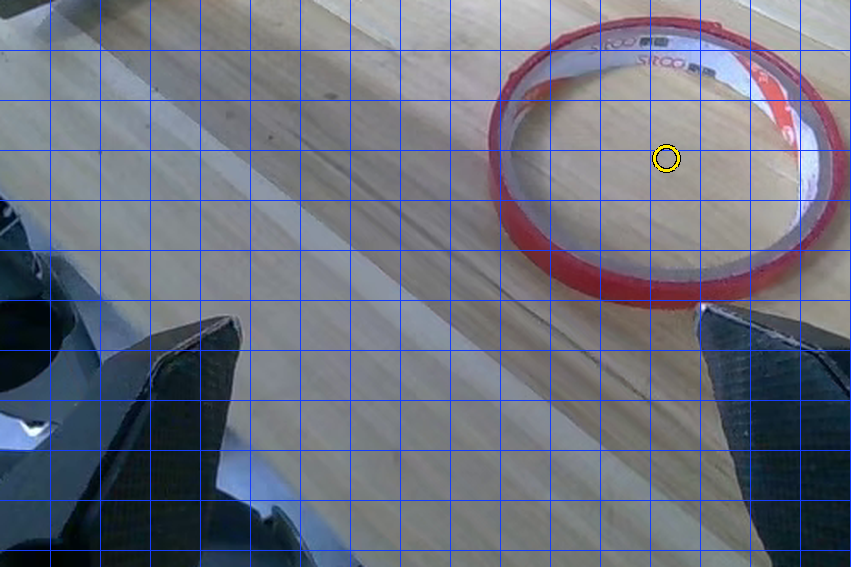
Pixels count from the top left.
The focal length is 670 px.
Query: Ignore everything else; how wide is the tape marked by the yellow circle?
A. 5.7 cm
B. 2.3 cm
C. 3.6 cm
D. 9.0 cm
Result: D
